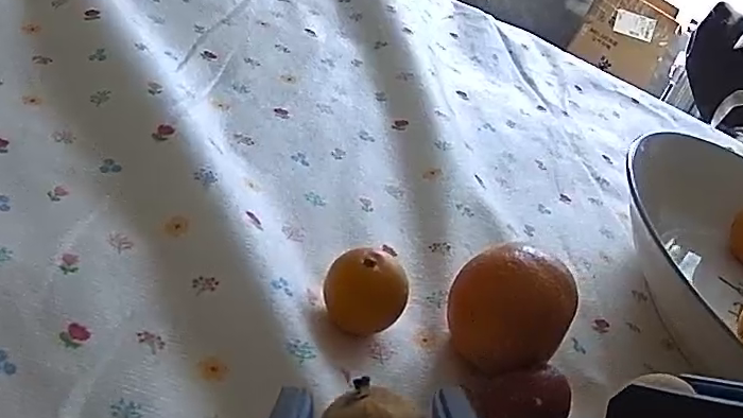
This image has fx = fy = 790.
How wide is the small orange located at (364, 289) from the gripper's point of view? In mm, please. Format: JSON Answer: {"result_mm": 24}
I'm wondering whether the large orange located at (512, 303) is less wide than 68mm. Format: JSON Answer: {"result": true}
